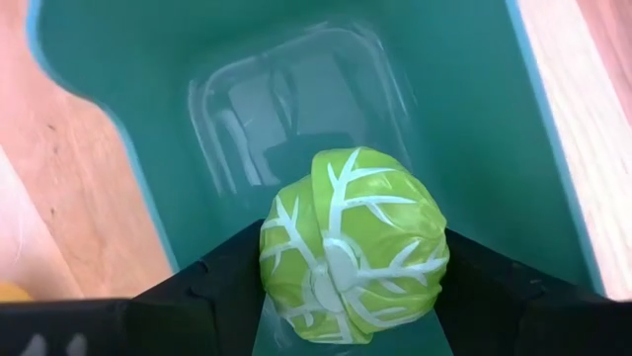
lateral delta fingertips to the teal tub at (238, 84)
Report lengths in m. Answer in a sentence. The lateral shift required before the jaws line up with the teal tub is 0.042 metres to the left.
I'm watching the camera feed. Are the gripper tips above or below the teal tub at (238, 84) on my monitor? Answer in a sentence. The gripper tips appear below the teal tub at (238, 84) in the 2D image.
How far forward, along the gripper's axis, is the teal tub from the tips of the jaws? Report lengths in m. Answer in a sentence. The along-axis distance from the fingertips to the teal tub works out to 0.033 metres.
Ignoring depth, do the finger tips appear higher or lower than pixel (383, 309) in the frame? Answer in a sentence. In the frame, the finger tips appear higher than pixel (383, 309).
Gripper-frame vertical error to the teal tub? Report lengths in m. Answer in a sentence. The TCP, moving up or down in the tool frame to center on the teal tub, needs to go 0.048 metres up.
